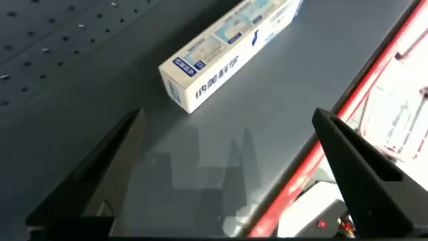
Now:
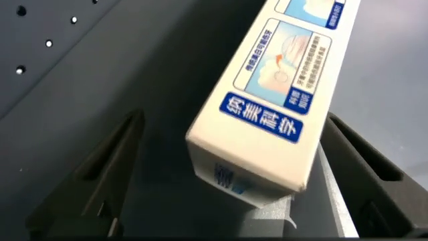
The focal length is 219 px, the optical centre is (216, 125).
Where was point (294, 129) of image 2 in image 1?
[192, 73]
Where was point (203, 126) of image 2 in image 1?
[165, 65]
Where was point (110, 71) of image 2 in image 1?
[147, 41]
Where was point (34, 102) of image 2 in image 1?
[108, 48]
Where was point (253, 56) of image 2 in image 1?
[192, 47]
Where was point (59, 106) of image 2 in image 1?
[118, 52]
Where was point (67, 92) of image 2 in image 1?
[124, 46]
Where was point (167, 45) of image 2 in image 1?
[179, 34]
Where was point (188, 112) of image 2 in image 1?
hidden
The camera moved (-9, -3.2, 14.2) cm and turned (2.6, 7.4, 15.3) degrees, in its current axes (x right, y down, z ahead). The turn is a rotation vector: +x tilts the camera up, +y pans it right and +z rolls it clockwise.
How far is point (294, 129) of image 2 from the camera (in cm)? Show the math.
In image 1: (192, 73)
Lens distortion: small
With the camera's turn undone = (192, 73) rotated by (-2.6, -7.4, -15.3) degrees = (152, 94)
Disparity in x = 152 - 294 = -142 px
Pixels from centre = 152 - 216 = -64 px
Depth = (focal length * move right - pixels from centre * move ahead) / disparity = (219 * (-9) - (-64) * 14.2) / (-142) = (-1971 - (-908.8)) / (-142) = -1062.2 / (-142) = 7.5 cm
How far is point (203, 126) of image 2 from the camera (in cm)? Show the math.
In image 1: (165, 65)
Lens distortion: small
With the camera's turn undone = (165, 65) rotated by (-2.6, -7.4, -15.3) degrees = (122, 93)
Disparity in x = 122 - 203 = -81 px
Pixels from centre = 122 - 216 = -94 px
Depth = (focal length * move right - pixels from centre * move ahead) / disparity = (219 * (-9) - (-94) * 14.2) / (-81) = (-1971 - (-1334.8)) / (-81) = -636.2 / (-81) = 7.9 cm
